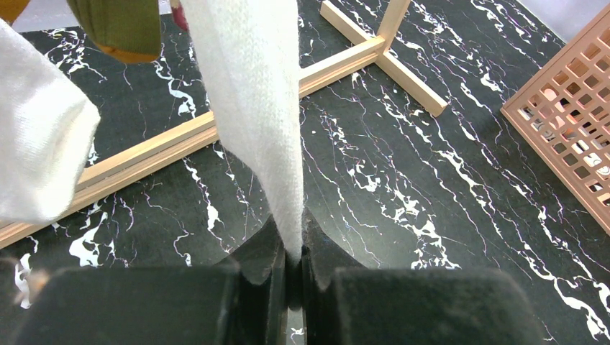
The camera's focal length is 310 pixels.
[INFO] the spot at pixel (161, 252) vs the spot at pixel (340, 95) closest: The spot at pixel (161, 252)
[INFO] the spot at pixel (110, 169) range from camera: 30.5cm
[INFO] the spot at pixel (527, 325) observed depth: 3.0cm
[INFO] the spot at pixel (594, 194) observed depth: 39.8cm
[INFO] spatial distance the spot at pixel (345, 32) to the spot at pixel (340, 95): 13.6cm
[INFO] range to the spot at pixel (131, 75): 42.0cm
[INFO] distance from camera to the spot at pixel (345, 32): 51.2cm
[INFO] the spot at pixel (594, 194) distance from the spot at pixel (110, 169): 57.8cm
